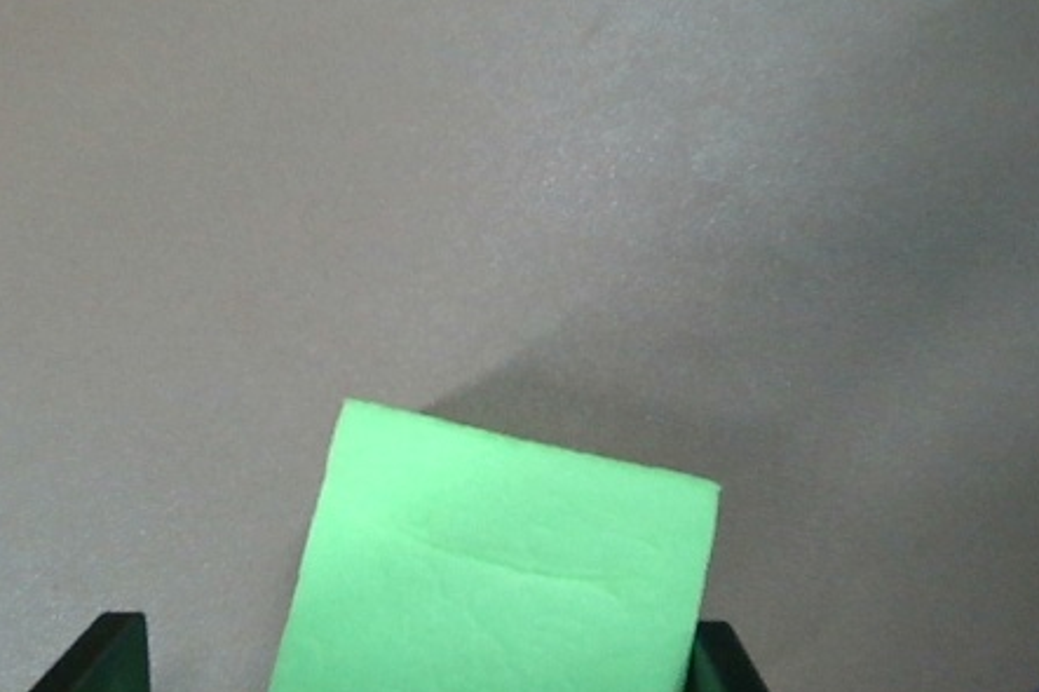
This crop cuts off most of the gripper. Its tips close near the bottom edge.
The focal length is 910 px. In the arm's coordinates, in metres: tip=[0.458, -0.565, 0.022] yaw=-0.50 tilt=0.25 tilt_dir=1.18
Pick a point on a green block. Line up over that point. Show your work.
Green block: at (479, 674)
Spot straight below the gripper: (416, 666)
Gap right in the image ~ 0.012 m
Gap up in the image ~ 0.005 m
Image right, in the arm's axes = (cos(yaw), sin(yaw)) = (cos(-0.50), sin(-0.50)) = (0.878, -0.479)
Image up, in the arm's axes = (-sin(yaw), cos(yaw)) = (0.479, 0.878)
Move = gap right * image right + gap up * image up = 0.012 * (0.878, -0.479) + 0.005 * (0.479, 0.878) = (0.013, -0.001) m
Goal = tip + move = (0.458, -0.565) + (0.013, -0.001) = (0.471, -0.566) m
Length of the move = sqrt(0.013**2 + (-0.001)**2) = 0.013 m
Lined up before moving (within 0.02 m)? 0.013 < 0.02, so yes
